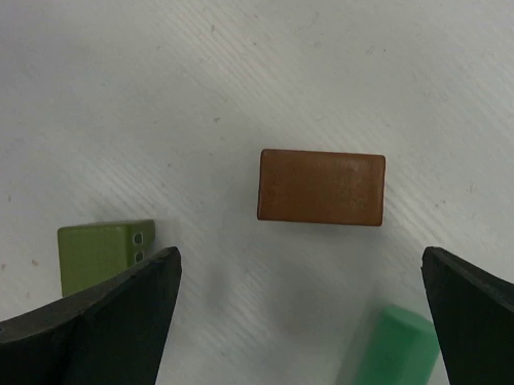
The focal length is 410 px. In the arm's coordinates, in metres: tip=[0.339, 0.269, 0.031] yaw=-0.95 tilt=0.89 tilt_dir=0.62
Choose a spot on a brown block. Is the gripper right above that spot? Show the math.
Brown block: pixel (306, 187)
Spot straight below the gripper: (304, 239)
Offset right in the image ≈ 0.001 m
Offset up in the image ≈ 0.022 m
Image right, in the arm's axes = (cos(yaw), sin(yaw)) = (cos(-0.95), sin(-0.95)) = (0.582, -0.813)
Image up, in the arm's axes = (-sin(yaw), cos(yaw)) = (0.813, 0.582)
Move = offset right × image right + offset up × image up = 0.001 × (0.582, -0.813) + 0.022 × (0.813, 0.582) = (0.018, 0.012) m
Target = tip + move = (0.339, 0.269) + (0.018, 0.012) = (0.357, 0.281) m
Length of the move = √(0.018² + 0.012²) = 0.022 m
Lined up (within 0.02 m)? 0.022 ≥ 0.02, so no
